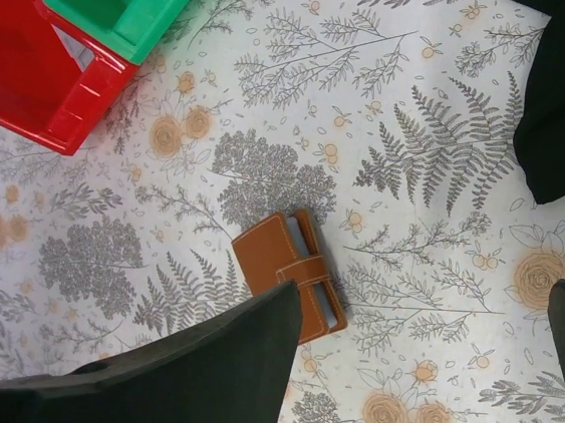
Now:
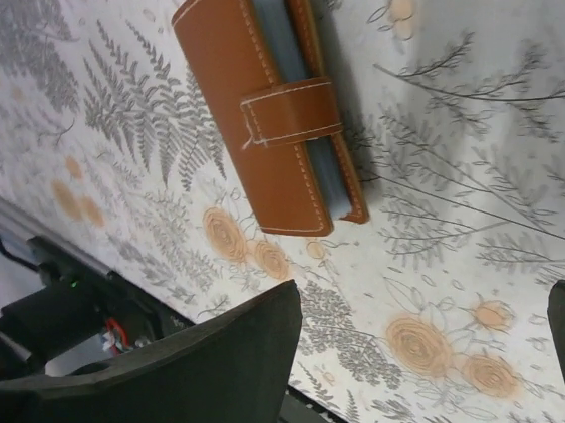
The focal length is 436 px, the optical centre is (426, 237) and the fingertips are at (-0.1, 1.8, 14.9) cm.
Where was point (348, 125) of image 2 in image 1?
[332, 278]
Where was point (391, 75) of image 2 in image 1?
[352, 249]
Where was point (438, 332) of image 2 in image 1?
[395, 397]
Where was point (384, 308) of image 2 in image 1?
[359, 393]
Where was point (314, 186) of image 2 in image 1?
[318, 307]
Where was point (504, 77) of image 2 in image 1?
[405, 240]
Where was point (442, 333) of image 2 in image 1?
[398, 397]
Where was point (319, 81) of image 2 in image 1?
[317, 255]
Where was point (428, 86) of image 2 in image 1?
[371, 251]
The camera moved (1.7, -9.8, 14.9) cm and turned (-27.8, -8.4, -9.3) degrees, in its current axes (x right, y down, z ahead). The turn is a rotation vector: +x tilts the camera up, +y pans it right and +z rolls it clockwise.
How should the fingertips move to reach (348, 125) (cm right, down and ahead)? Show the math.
In image 1: (332, 278)
Lens distortion: small
Corrected for the turn = (332, 278) rotated by (27.8, 8.4, 9.3) degrees = (406, 47)
Shift in y = 47 - 125 = -78 px
Pixels from centre = 47 - 237 = -190 px
Depth = (focal length × move down - pixels from centre × move ahead) / shift = (436 × (-9.8) - (-190) × 14.9) / (-78) = (-4272.8 - (-2831)) / (-78) = -1441.8 / (-78) = 18.5 cm
Right of the camera = (x - centre x) × depth / focal length = (348 - 426) × 18.5 / 436 = -3.3 cm
Down from the camera = (y - centre y) × depth / focal length = (125 - 237) × 18.5 / 436 = -4.8 cm
From the fingertips = (right, down, depth) - fingertips = (-3.3, -4.8, 18.5) - (-0.1, 1.8, 14.9) = (-3.2, -6.6, 3.6) cm
Is that point where the fingertips would close? no
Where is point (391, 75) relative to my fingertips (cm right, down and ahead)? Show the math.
In image 1: (352, 249)
Lens distortion: small
Corrected for the turn = (352, 249) rotated by (27.8, 8.4, 9.3) degrees = (430, 16)
Shift in y = 16 - 75 = -59 px
Pixels from centre = 16 - 237 = -221 px
Depth = (focal length × move down - pixels from centre × move ahead) / shift = (436 × (-9.8) - (-221) × 14.9) / (-59) = (-4272.8 - (-3292.9)) / (-59) = -979.9 / (-59) = 16.6 cm
Right of the camera = (x - centre x) × depth / focal length = (391 - 426) × 16.6 / 436 = -1.3 cm
Down from the camera = (y - centre y) × depth / focal length = (75 - 237) × 16.6 / 436 = -6.2 cm
From the fingertips = (right, down, depth) - fingertips = (-1.3, -6.2, 16.6) - (-0.1, 1.8, 14.9) = (-1.2, -8.0, 1.7) cm
Is that point where the fingertips would close? no
